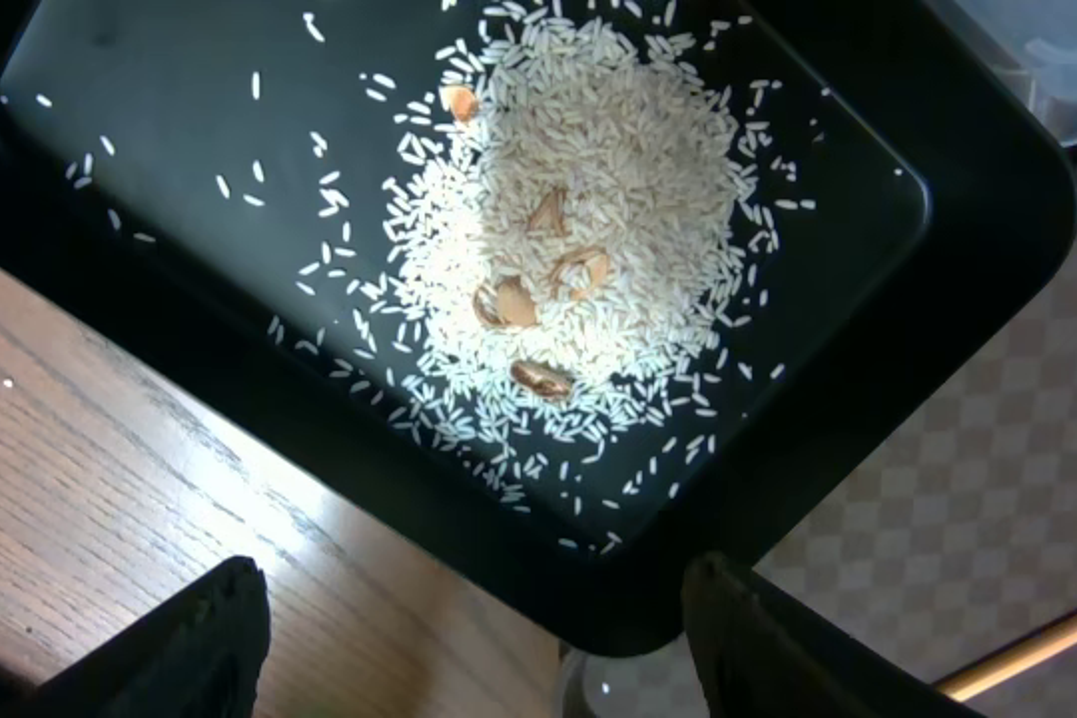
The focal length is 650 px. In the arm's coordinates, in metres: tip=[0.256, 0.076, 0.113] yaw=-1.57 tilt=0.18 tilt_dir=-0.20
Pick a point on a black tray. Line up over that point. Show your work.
Black tray: pixel (930, 246)
Going straight down, the gripper lands at: (456, 360)
Error right in the picture ≈ 0.147 m
Error up in the picture ≈ 0.039 m
Picture right, in the arm's axes = (cos(yaw), sin(yaw)) = (cos(-1.57), sin(-1.57)) = (0.001, -1.000)
Picture up, in the arm's axes = (-sin(yaw), cos(yaw)) = (1.000, 0.001)
Move = error right × picture right + error up × picture up = 0.147 × (0.001, -1.000) + 0.039 × (1.000, 0.001) = (0.039, -0.147) m
New position = tip + move = (0.256, 0.076) + (0.039, -0.147) = (0.295, -0.071) m
Distance to move = √(0.039² + (-0.147)²) = 0.152 m
Lined up before moving (within 0.02 m)? 0.152 ≥ 0.02, so no
